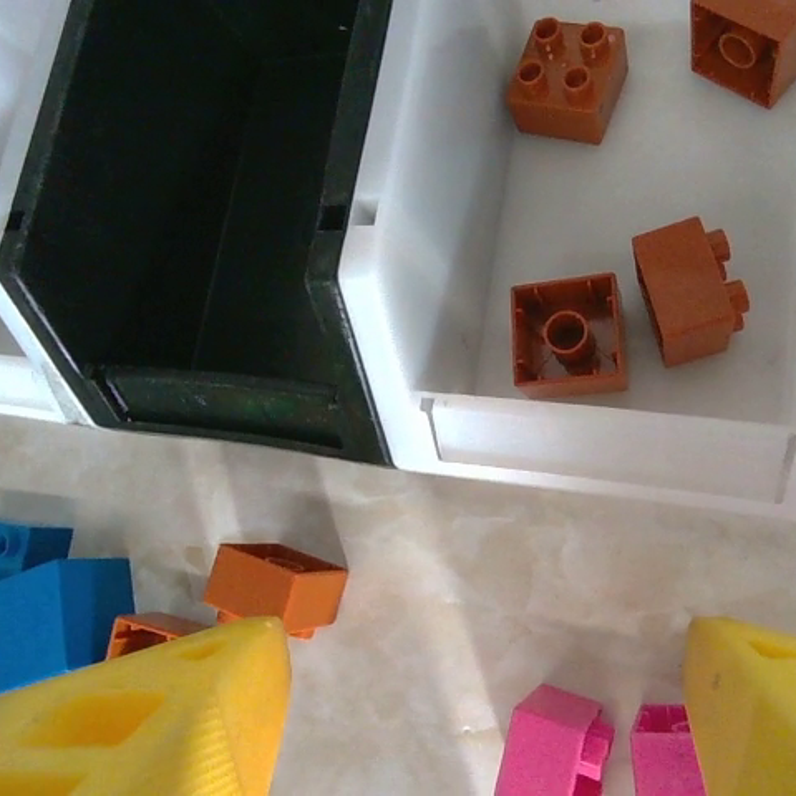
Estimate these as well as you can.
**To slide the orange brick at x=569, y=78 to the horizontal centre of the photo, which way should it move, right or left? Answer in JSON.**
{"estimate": "left"}

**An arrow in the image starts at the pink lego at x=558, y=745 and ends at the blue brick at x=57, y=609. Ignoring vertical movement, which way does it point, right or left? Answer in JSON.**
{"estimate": "left"}

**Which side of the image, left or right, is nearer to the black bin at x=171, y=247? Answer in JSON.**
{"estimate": "left"}

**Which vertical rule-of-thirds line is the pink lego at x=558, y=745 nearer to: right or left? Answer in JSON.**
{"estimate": "right"}

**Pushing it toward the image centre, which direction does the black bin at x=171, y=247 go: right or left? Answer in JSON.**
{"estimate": "right"}

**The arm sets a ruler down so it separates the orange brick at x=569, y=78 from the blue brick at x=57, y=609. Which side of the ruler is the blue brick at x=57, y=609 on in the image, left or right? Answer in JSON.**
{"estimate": "left"}

